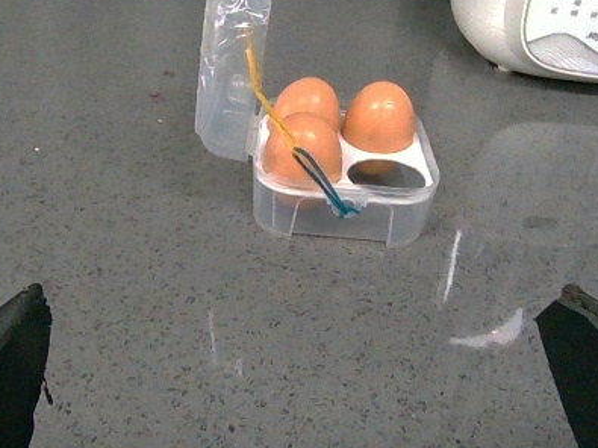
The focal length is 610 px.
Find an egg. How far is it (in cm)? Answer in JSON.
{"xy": [308, 94], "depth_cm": 35.2}
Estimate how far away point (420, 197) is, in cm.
31.8
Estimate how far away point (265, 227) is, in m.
0.338
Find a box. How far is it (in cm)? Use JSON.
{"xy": [391, 205], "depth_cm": 31.6}
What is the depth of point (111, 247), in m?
0.320
